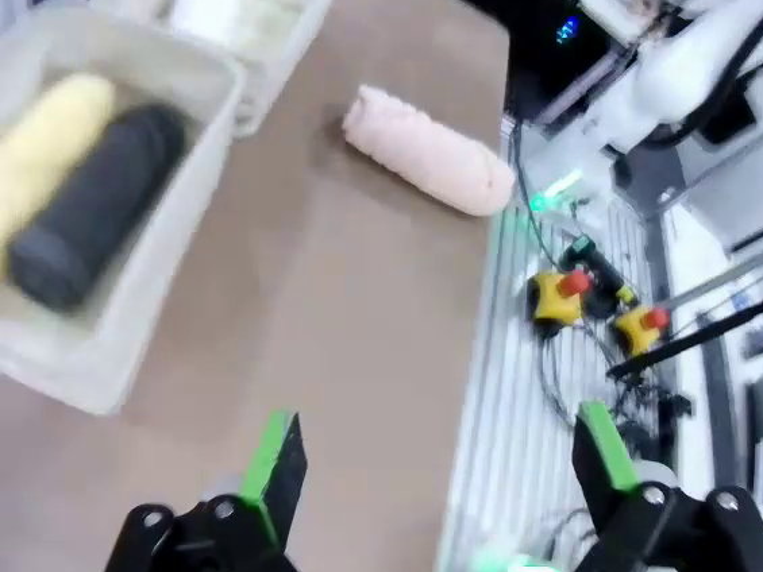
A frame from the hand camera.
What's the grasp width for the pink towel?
Roughly 7.6 cm.
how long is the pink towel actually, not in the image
21.2 cm or so.
